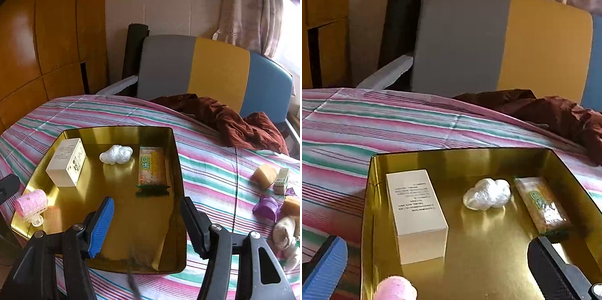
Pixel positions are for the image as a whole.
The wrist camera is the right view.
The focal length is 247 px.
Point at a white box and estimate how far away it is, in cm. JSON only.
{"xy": [415, 209], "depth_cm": 25.2}
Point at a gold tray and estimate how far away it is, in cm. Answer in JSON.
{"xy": [367, 209], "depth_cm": 26.3}
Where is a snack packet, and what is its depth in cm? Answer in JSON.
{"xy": [542, 205], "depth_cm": 30.5}
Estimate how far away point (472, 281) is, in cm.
24.3
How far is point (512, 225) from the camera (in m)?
0.31
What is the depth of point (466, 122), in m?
0.52
